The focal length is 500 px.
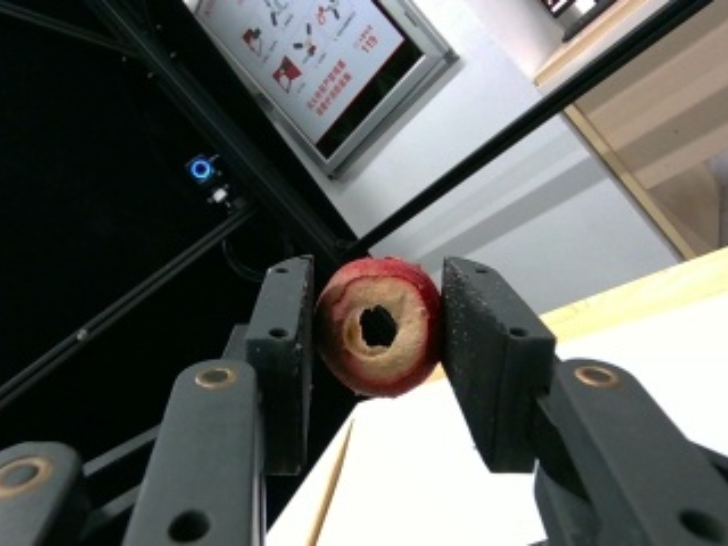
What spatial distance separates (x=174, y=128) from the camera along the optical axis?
1.587 metres

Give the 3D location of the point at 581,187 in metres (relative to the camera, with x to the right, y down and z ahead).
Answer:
(0.637, -0.252, 1.483)

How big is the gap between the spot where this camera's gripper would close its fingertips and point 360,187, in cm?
175.1

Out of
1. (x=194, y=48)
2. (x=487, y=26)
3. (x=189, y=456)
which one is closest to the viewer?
(x=189, y=456)

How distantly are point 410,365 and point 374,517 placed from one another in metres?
0.363

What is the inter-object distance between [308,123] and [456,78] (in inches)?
22.99

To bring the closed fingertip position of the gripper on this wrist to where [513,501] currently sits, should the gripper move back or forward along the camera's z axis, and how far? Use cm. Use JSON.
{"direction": "forward", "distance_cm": 20.3}

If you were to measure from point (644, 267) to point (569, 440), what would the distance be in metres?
1.659

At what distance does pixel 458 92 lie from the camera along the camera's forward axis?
1481 mm

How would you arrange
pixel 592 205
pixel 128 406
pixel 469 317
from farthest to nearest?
1. pixel 592 205
2. pixel 128 406
3. pixel 469 317

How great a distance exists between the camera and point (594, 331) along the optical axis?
424mm

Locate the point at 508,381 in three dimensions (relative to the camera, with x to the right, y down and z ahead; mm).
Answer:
(22, 17, 77)

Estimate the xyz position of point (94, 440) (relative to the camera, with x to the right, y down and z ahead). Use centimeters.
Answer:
(-66.1, 41.0, 117.3)

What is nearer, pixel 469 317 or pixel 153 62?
pixel 469 317

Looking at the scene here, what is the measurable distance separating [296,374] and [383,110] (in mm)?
1652

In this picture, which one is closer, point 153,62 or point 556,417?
point 556,417

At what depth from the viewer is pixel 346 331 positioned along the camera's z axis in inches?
4.25

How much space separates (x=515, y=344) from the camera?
75 mm

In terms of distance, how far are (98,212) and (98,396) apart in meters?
0.507

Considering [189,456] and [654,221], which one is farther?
[654,221]

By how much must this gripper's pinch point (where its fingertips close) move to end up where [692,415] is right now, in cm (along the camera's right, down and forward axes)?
(17.3, 7.0, 16.0)

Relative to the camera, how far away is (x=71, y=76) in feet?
4.644

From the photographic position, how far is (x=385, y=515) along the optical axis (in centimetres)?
40.6

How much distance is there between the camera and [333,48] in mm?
1604

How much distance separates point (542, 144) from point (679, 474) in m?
1.553

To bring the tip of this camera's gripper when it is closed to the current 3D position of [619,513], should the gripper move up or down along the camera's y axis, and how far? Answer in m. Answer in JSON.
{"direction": "down", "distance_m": 0.018}

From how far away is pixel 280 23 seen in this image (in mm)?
1647
